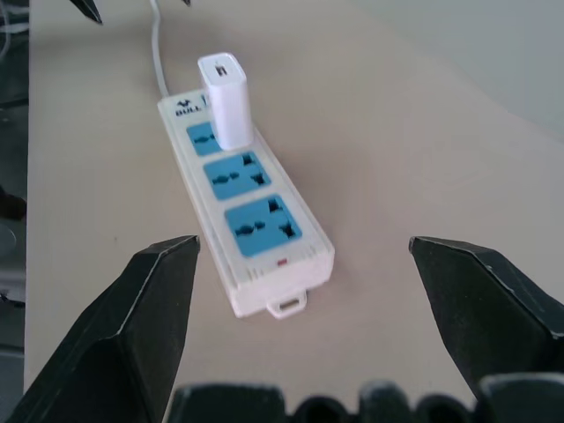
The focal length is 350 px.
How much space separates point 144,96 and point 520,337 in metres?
0.337

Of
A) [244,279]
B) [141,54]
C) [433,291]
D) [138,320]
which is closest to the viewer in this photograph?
[138,320]

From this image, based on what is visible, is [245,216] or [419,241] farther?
[245,216]

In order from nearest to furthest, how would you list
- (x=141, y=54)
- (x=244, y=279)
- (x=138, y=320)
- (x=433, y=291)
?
1. (x=138, y=320)
2. (x=433, y=291)
3. (x=244, y=279)
4. (x=141, y=54)

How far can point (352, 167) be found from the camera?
0.273 meters

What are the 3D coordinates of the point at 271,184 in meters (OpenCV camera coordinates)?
(-0.003, -0.015, 0.202)

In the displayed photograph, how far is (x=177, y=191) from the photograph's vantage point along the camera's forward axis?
0.253 metres

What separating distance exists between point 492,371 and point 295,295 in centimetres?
12.4

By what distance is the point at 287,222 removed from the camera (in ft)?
0.603

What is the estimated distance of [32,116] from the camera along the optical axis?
307 millimetres

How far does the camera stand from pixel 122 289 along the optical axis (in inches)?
2.60

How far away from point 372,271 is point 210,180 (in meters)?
0.113

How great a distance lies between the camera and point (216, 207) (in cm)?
19.4

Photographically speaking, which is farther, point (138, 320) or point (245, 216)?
point (245, 216)

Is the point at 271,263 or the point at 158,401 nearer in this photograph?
the point at 158,401

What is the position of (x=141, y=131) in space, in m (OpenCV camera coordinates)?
(-0.116, -0.067, 0.294)

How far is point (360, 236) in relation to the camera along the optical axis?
0.757ft

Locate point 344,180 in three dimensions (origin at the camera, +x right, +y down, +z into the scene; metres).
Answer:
(0.051, -0.023, 0.264)

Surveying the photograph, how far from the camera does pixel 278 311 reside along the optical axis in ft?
0.617

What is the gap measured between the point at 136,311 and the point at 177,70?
1.122 feet

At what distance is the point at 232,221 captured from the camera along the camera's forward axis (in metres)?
0.186

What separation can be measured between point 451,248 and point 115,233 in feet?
0.678

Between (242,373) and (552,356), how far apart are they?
0.146 metres
